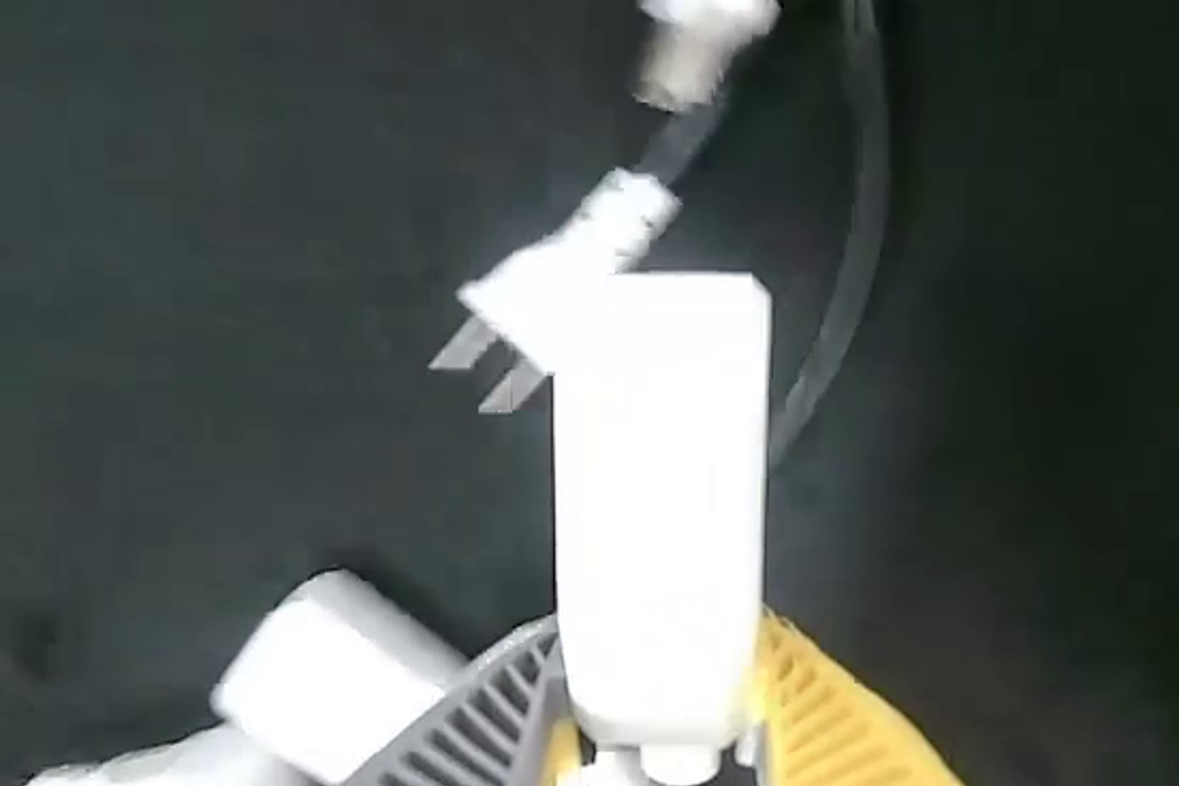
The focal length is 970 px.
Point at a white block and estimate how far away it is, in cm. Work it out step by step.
Location: (658, 492)
Endpoints: (661, 274), (661, 748)
Apparent span = 748 − 274 = 474 px
Physical span ≈ 5.7 cm
Depth = focal length × physical span / apparent span = 970 × 5.7 / 474 = 11.7 cm
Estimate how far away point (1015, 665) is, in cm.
20.4
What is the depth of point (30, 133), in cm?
20.0
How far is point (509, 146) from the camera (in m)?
0.19
